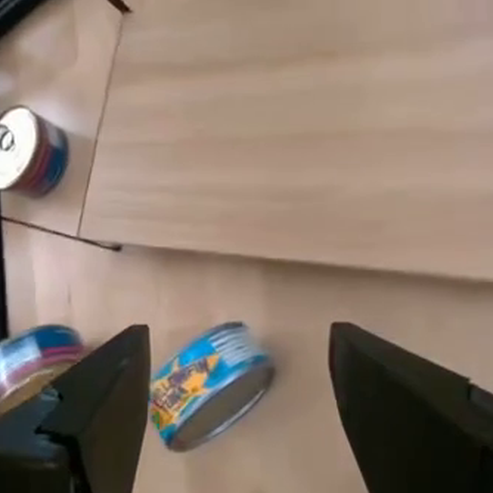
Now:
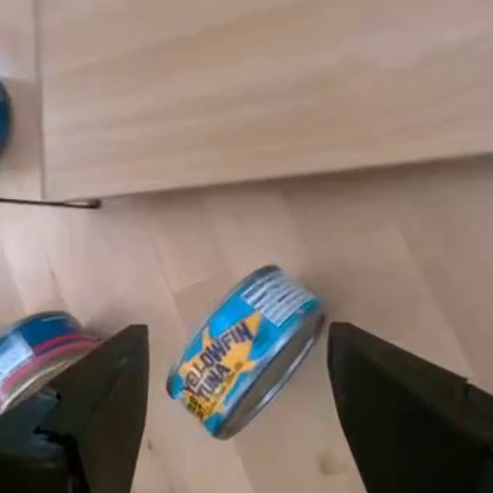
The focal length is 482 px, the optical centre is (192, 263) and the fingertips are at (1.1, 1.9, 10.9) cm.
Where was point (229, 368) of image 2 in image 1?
[188, 390]
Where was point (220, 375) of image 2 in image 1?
[180, 395]
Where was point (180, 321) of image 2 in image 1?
[164, 351]
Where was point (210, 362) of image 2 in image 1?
[174, 383]
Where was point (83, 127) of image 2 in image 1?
[123, 186]
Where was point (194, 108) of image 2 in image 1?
[208, 192]
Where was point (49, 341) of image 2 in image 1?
[55, 348]
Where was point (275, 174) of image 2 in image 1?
[264, 256]
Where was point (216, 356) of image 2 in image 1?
[179, 380]
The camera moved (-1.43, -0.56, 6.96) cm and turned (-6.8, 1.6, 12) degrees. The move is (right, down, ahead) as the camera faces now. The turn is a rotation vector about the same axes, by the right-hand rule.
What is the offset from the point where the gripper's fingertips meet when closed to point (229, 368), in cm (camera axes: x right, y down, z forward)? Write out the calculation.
Same point in image 1: (188, 390)
Lens distortion: small
Without the rotation = (188, 390) rotated by (6.8, -1.6, -12) degrees = (195, 330)
Shift in y = 330 - 368 = -38 px
Pixels from centre = 330 - 263 = 67 px
Depth = (focal length * move down - pixels from centre * move ahead) / shift = (482 * (-0.56) - 67 * 6.96) / (-38) = (-269.92 - 466.32) / (-38) = -736.24 / (-38) = 19.4 cm
Right of the camera = (x - centre x) * depth / focal length = (229 - 192) * 19.4 / 482 = 1.5 cm
Down from the camera = (y - centre y) * depth / focal length = (368 - 263) * 19.4 / 482 = 4.2 cm
From the fingertips = (right, down, depth) - fingertips = (1.5, 4.2, 19.4) - (1.1, 1.9, 10.9) = (0.4, 2.3, 8.5) cm
Between the fingers? no
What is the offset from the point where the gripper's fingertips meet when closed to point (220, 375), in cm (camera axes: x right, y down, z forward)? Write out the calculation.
Same point in image 1: (180, 395)
Lens distortion: small
Without the rotation = (180, 395) rotated by (6.8, -1.6, -12) degrees = (188, 337)
Shift in y = 337 - 375 = -38 px
Pixels from centre = 337 - 263 = 74 px
Depth = (focal length * move down - pixels from centre * move ahead) / shift = (482 * (-0.56) - 74 * 6.96) / (-38) = (-269.92 - 515.04) / (-38) = -784.96 / (-38) = 20.7 cm
Right of the camera = (x - centre x) * depth / focal length = (220 - 192) * 20.7 / 482 = 1.2 cm
Down from the camera = (y - centre y) * depth / focal length = (375 - 263) * 20.7 / 482 = 4.8 cm
From the fingertips = (right, down, depth) - fingertips = (1.2, 4.8, 20.7) - (1.1, 1.9, 10.9) = (0.1, 2.9, 9.8) cm
Between the fingers? no
